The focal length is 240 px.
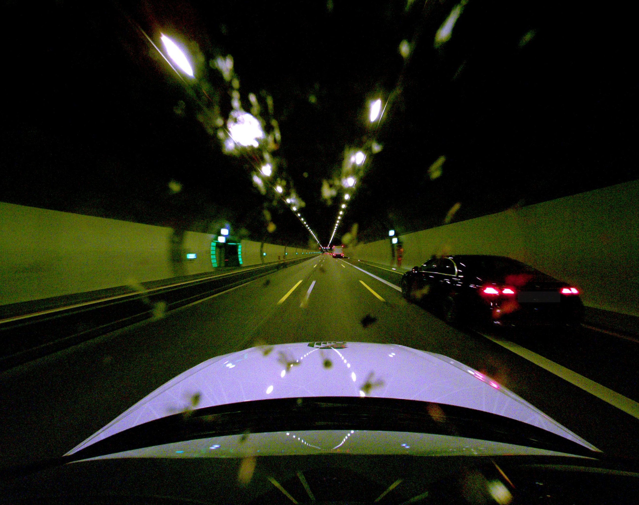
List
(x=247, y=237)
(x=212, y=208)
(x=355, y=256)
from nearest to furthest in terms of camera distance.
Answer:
(x=212, y=208) → (x=247, y=237) → (x=355, y=256)

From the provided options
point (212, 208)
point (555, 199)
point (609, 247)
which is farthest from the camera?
point (212, 208)

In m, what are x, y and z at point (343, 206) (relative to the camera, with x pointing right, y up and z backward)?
(2.36, 5.49, -29.51)

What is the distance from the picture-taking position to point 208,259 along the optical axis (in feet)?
64.6

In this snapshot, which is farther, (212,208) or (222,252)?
(222,252)

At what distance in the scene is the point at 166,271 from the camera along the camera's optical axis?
14.3 meters

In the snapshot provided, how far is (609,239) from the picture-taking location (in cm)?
593

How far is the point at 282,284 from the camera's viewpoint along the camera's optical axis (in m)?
11.8

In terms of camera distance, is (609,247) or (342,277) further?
(342,277)

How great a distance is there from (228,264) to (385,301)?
2160 cm

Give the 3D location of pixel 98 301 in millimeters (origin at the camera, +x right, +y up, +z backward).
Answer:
(-7600, -1681, -8062)

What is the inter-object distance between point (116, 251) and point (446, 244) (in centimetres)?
1714

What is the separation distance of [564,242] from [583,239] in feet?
1.76

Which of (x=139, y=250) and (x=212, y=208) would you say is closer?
(x=139, y=250)

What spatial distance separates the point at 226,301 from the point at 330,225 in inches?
1950

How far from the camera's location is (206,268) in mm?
18944

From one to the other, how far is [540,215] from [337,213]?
3070 centimetres

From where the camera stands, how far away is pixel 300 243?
7831 cm

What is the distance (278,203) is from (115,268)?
59.0ft

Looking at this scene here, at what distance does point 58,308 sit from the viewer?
7102mm

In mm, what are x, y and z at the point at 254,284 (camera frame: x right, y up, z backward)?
(-3471, -1653, -11887)

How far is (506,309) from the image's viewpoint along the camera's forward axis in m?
3.53

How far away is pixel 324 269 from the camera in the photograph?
22.4m
